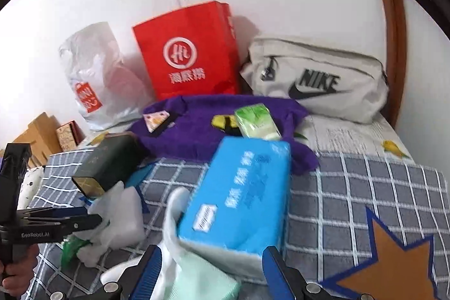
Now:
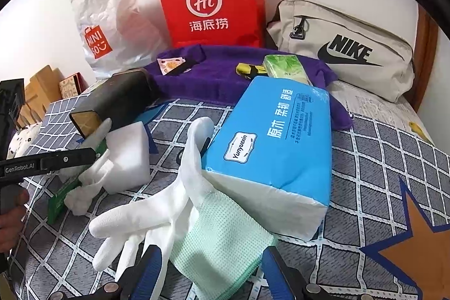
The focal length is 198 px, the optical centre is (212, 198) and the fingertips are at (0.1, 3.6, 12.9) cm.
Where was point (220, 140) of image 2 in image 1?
[191, 209]
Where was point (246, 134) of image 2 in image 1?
[209, 206]
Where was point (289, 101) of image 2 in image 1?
[247, 166]
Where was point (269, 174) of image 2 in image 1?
[226, 238]
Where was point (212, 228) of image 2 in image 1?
[191, 278]
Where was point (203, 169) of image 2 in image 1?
[178, 238]
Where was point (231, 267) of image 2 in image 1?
out of view
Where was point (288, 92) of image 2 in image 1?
[248, 155]
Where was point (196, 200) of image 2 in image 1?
[177, 259]
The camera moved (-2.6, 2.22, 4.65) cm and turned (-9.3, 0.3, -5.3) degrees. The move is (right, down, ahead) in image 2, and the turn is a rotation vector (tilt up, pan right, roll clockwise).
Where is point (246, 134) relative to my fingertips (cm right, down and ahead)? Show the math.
In image 1: (209, 206)
Lens distortion: too large to triangulate
Estimated depth ≈ 13.1 cm
Right of the camera ≈ 2.4 cm
Down from the camera ≈ -4.5 cm
Offset = (right, down, depth) − fingertips = (2.4, -4.5, 13.1) − (0.1, 3.6, 12.9) = (2.3, -8.1, 0.2) cm
Between the fingers? no
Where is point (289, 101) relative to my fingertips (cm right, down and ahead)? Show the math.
In image 1: (247, 166)
Lens distortion: too large to triangulate
Estimated depth ≈ 14.7 cm
Right of the camera ≈ 6.7 cm
Down from the camera ≈ -8.4 cm
Offset = (right, down, depth) − fingertips = (6.7, -8.4, 14.7) − (0.1, 3.6, 12.9) = (6.6, -12.0, 1.8) cm
Between the fingers? no
